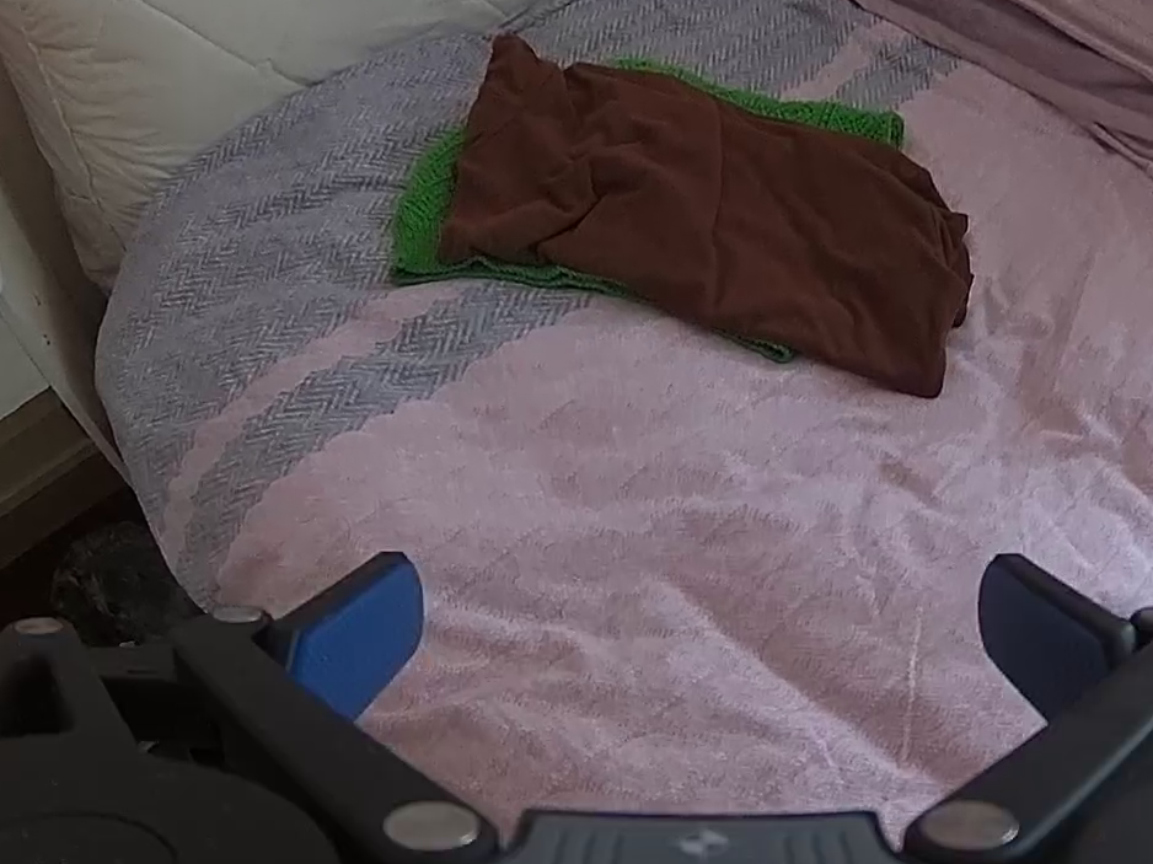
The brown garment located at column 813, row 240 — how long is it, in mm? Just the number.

405

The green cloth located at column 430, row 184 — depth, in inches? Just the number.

27.9

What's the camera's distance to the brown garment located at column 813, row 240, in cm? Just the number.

67.1

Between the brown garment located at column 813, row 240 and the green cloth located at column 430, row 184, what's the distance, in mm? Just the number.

305

